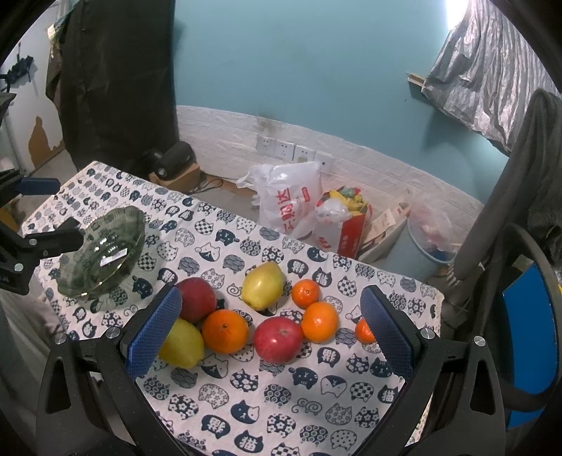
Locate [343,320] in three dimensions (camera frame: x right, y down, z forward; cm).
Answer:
(12.5, 16.3, 33.9)

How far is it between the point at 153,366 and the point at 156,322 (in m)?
0.266

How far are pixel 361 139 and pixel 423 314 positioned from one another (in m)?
0.618

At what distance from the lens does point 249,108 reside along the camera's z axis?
806mm

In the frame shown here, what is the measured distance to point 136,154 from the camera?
2.806ft

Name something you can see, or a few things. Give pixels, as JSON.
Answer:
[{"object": "tangerine", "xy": [363, 331]}]

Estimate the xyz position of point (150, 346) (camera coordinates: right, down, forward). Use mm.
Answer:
(-52, 51, 72)

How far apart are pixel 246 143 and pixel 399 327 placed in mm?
971

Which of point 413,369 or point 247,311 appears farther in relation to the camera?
point 247,311

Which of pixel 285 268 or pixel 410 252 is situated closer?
pixel 285 268

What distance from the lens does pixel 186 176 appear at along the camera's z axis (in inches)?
41.09

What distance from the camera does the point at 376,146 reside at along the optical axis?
0.684 m

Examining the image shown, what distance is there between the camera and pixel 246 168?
3.340 feet

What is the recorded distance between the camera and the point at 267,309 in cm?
34.8

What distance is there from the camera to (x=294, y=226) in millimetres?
873

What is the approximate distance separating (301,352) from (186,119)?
3.682 ft

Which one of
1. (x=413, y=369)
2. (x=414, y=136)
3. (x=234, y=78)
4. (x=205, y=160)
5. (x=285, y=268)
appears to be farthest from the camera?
(x=205, y=160)

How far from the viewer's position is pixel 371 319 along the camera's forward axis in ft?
0.306
